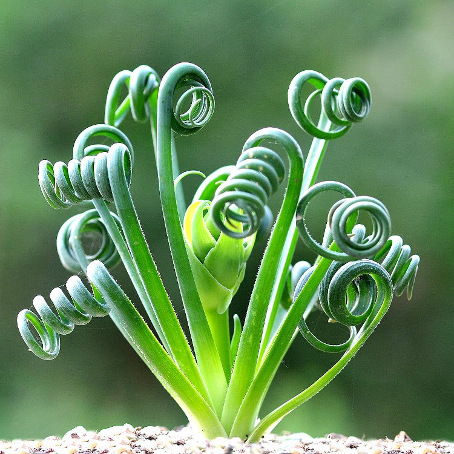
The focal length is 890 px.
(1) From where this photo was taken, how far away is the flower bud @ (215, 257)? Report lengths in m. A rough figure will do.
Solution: 0.27
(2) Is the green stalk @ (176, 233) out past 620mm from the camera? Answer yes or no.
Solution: no
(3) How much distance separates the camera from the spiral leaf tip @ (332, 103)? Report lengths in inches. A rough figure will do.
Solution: 10
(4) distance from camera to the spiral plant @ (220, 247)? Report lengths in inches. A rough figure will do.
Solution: 10
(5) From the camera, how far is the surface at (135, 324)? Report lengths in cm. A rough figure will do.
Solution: 25
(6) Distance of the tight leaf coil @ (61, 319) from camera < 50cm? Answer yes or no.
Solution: yes
